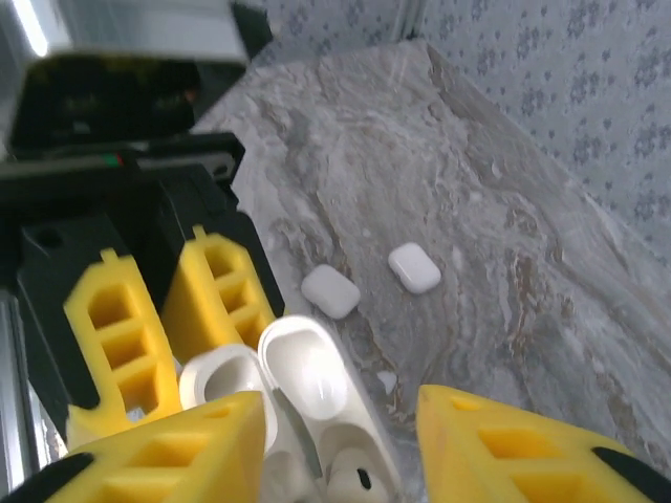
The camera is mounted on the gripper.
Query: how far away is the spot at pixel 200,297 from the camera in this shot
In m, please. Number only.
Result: 0.123
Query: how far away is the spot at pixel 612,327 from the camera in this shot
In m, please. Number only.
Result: 0.469
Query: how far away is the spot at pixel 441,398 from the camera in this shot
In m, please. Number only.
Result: 0.082
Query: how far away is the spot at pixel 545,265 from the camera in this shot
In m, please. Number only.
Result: 0.507
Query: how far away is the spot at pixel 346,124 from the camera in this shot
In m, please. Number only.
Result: 0.612
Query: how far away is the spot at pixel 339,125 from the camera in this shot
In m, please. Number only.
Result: 0.608
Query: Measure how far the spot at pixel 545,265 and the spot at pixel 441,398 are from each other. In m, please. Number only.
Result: 0.488
